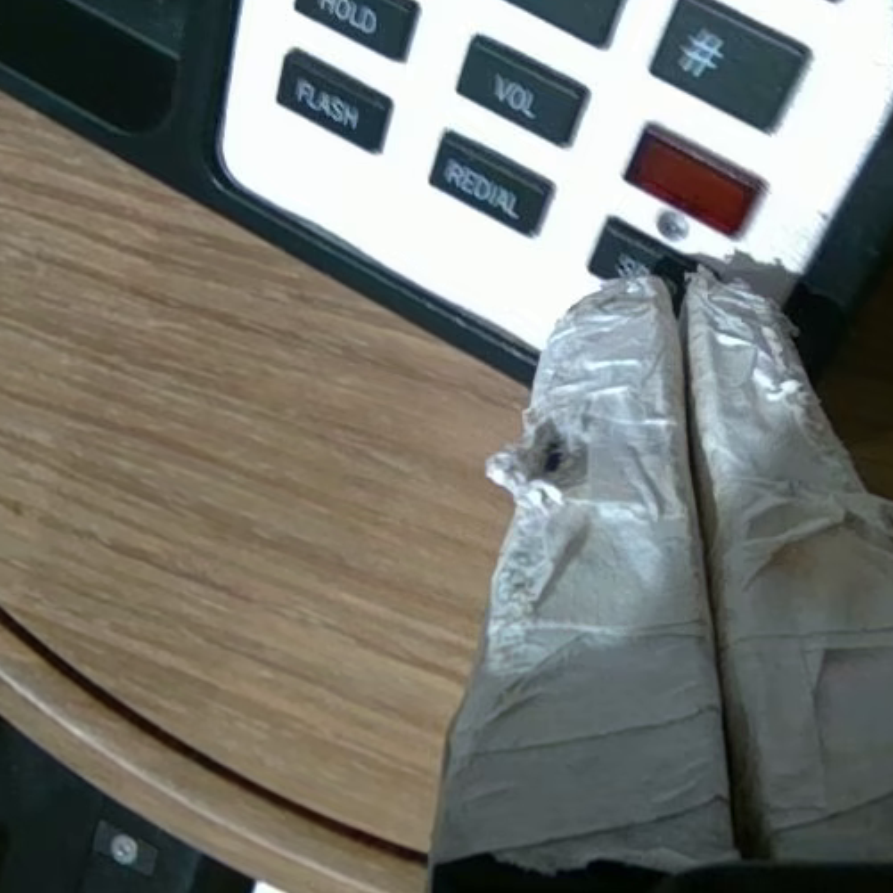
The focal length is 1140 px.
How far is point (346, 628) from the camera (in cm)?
20.3
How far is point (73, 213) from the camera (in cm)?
19.2
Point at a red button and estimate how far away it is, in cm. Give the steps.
Location: (692, 179)
Opposite edges: (635, 154), (750, 211)
Size in pixels = sqrt((750 - 635)^2 + (211 - 154)^2) = 128 px
Actual size ≈ 1.4 cm
Distance from the camera = focal length * actual size / size in pixels = 1140 * 1.4 / 128 = 12.5 cm
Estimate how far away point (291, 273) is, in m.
0.182
